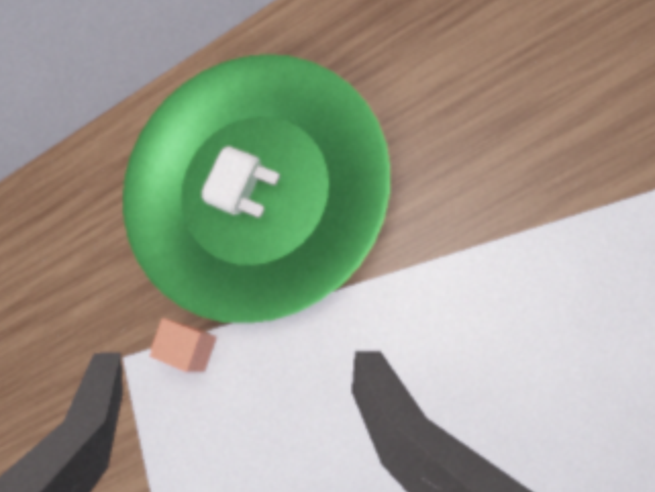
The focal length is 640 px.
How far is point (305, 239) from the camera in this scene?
1.287ft

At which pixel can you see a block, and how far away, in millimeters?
(182, 346), 364 millimeters

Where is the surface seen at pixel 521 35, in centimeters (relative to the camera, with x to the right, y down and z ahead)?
(10.9, -12.2, 39.8)

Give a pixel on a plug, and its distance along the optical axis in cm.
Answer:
[237, 182], 38.6 cm

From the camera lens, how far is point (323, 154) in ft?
1.314

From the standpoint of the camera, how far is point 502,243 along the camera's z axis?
0.377 m

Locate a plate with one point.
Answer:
(300,211)

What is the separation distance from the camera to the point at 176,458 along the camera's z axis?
38.4 centimetres

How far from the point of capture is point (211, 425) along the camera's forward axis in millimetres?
384

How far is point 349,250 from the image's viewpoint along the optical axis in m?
0.376

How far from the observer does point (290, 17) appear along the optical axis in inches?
16.87

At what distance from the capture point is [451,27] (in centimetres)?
40.7
